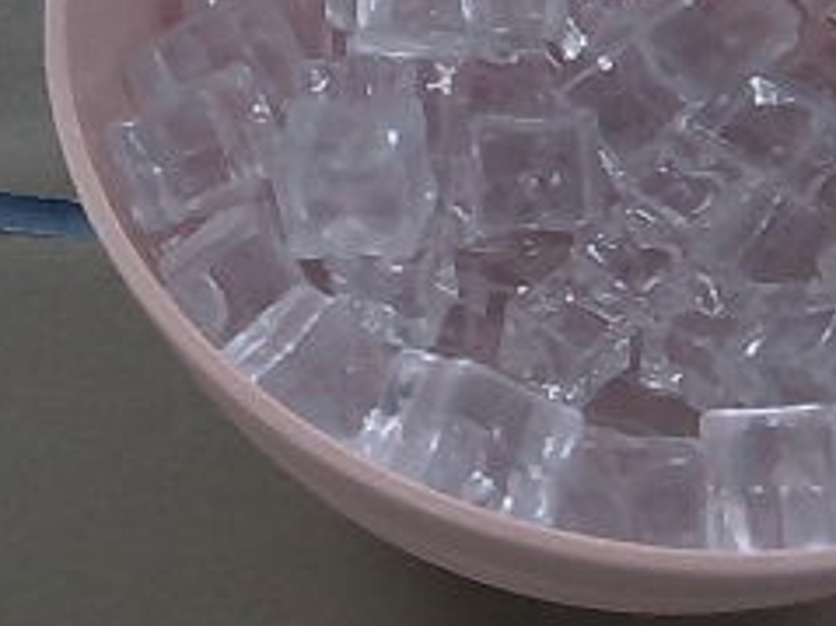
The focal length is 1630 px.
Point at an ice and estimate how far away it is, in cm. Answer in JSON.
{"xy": [351, 162], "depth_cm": 28.9}
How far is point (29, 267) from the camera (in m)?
0.35
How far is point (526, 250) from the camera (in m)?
0.30
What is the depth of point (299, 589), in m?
0.31
